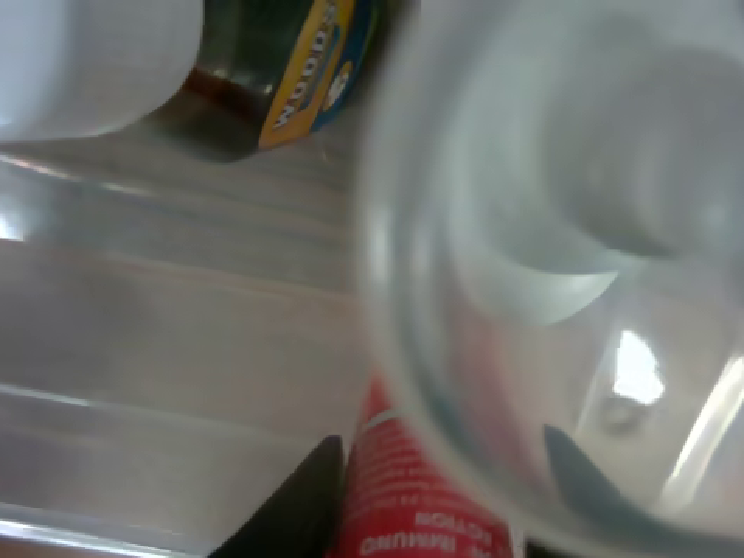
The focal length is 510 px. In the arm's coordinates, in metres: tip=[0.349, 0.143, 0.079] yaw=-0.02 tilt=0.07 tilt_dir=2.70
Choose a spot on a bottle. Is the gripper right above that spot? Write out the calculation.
Bottle: at (232, 80)
Going straight down, the gripper lands at: (434, 280)
Offset right in the image: about -0.030 m
Offset up in the image: about 0.066 m
Image right, in the arm's axes = (cos(yaw), sin(yaw)) = (cos(-0.02), sin(-0.02)) = (1.000, -0.020)
Image up, in the arm's axes = (-sin(yaw), cos(yaw)) = (0.020, 1.000)
Move = offset right * image right + offset up * image up = -0.030 * (1.000, -0.020) + 0.066 * (0.020, 1.000) = (-0.029, 0.067) m
Target = tip + move = (0.349, 0.143) + (-0.029, 0.067) = (0.320, 0.210) m
Distance to move = sqrt((-0.029)^2 + 0.067^2) = 0.073 m
Lined up (within 0.02 m)? 0.073 >= 0.02, so no
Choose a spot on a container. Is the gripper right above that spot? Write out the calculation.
Container: at (640, 210)
Going straight down, the gripper lands at: (434, 280)
Offset right in the image: about 0.066 m
Offset up in the image: about 0.026 m
Image right, in the arm's axes = (cos(yaw), sin(yaw)) = (cos(-0.02), sin(-0.02)) = (1.000, -0.020)
Image up, in the arm's axes = (-sin(yaw), cos(yaw)) = (0.020, 1.000)
Move = offset right * image right + offset up * image up = 0.066 * (1.000, -0.020) + 0.026 * (0.020, 1.000) = (0.067, 0.025) m
Target = tip + move = (0.349, 0.143) + (0.067, 0.025) = (0.416, 0.168) m
Distance to move = sqrt(0.067^2 + 0.025^2) = 0.072 m
Lined up (within 0.02 m)? 0.072 >= 0.02, so no
